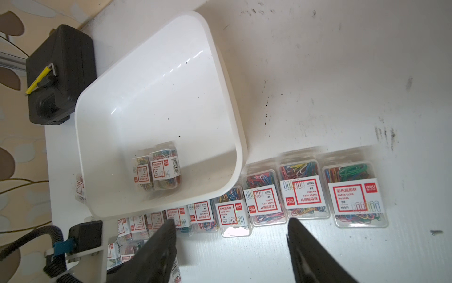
Which side of the image centre is crowded by the paper clips near (305, 191), right or left?
right
Which half of the photo would a careless crop have to discard to lose the part of the storage box near (151, 98), right or left?
left
Tapping the paper clips near (305, 191) on its left edge sends it which way, toward the centre or away from the centre of the image?
away from the centre
